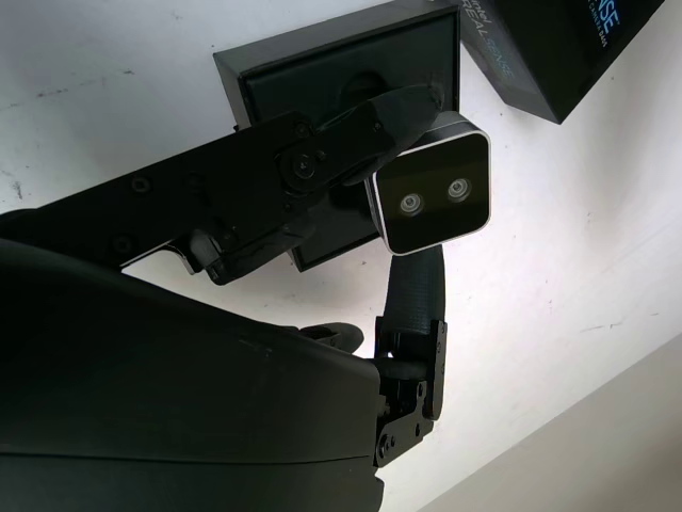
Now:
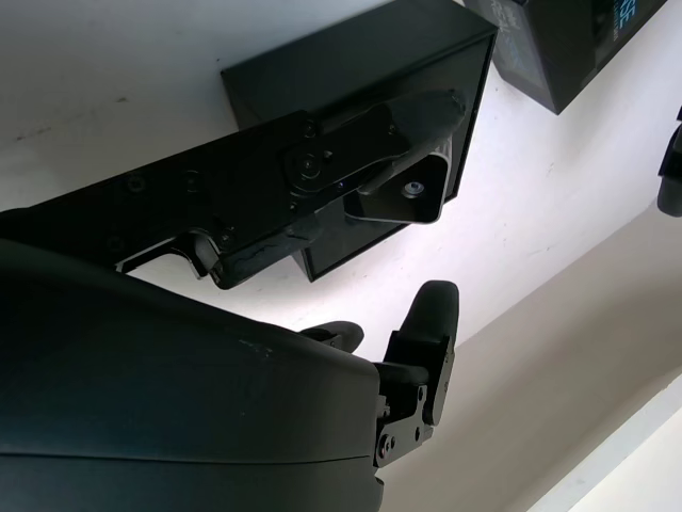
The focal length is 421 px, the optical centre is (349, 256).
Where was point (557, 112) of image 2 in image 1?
[559, 121]
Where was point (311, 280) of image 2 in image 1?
[300, 270]
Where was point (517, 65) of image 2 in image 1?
[507, 74]
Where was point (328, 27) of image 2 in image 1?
[312, 25]
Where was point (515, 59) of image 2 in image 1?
[503, 67]
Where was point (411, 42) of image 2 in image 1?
[377, 20]
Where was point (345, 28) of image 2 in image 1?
[325, 23]
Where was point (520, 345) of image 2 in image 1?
[599, 457]
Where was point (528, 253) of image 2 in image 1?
[584, 327]
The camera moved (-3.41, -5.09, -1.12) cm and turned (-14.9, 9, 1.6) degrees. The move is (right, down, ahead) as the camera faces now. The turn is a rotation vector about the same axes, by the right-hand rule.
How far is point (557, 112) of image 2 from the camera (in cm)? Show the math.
Same point in image 1: (559, 121)
Lens distortion: small
Corrected for the turn = (559, 121) rotated by (14.9, -9, -1.6) degrees = (497, -5)
Parallax in y = -5 − 112 = -117 px
Pixels from centre = -5 − 256 = -261 px
Depth = (focal length × move down − pixels from centre × move ahead) / parallax = (421 × (-5.09) − (-261) × (-1.12)) / (-117) = (-2142.89 − 292.32) / (-117) = -2435.21 / (-117) = 20.8 cm
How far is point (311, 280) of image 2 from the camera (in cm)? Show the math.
Same point in image 1: (300, 270)
Lens distortion: small
Corrected for the turn = (300, 270) rotated by (14.9, -9, -1.6) degrees = (227, 160)
Parallax in y = 160 − 280 = -120 px
Pixels from centre = 160 − 256 = -96 px
Depth = (focal length × move down − pixels from centre × move ahead) / parallax = (421 × (-5.09) − (-96) × (-1.12)) / (-120) = (-2142.89 − 107.52) / (-120) = -2250.41 / (-120) = 18.8 cm
